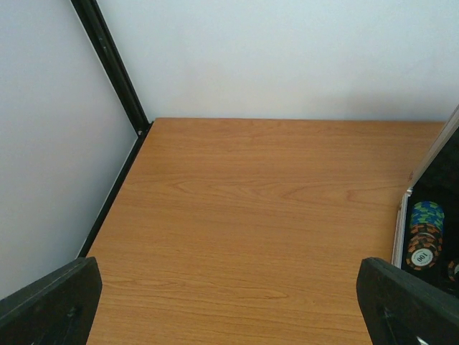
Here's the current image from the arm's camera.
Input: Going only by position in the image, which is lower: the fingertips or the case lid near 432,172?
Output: the fingertips
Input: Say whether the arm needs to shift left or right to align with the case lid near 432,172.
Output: right
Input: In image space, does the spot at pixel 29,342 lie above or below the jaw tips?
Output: below
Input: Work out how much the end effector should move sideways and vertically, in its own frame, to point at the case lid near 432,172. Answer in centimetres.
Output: right: 25.5, down: 7.2
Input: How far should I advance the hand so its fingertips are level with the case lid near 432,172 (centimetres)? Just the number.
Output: 24.5
